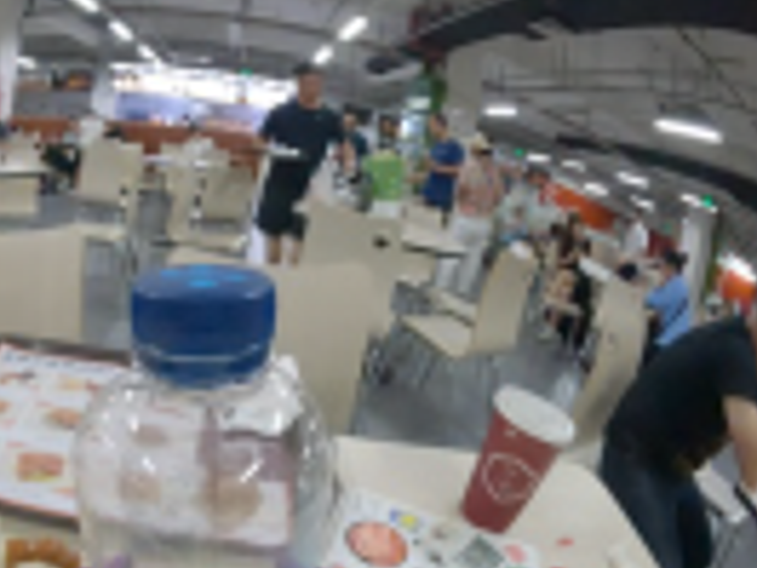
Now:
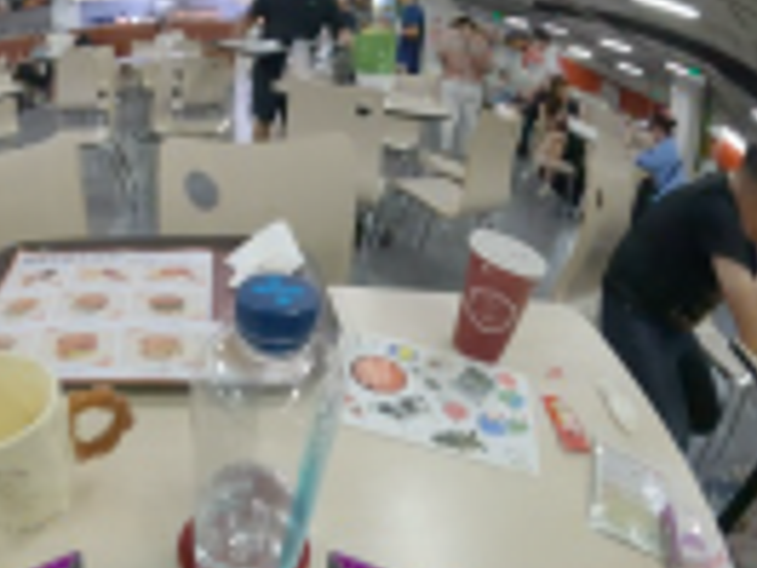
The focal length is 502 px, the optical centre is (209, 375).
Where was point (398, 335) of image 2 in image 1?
[401, 499]
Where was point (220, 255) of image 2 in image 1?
hidden
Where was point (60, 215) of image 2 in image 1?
[54, 310]
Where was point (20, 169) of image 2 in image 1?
[20, 253]
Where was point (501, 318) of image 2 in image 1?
[519, 486]
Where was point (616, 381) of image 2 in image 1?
[625, 547]
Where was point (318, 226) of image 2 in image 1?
[325, 364]
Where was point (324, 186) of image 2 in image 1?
[336, 320]
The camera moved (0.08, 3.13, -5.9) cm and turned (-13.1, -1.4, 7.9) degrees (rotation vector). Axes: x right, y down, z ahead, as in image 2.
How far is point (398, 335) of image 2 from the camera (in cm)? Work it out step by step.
Same point in image 1: (401, 499)
Lens distortion: too large to triangulate
Depth ≈ 52.4 cm
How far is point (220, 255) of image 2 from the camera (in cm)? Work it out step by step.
Same point in image 1: hidden, so can't triangulate
Depth ≈ 63.6 cm
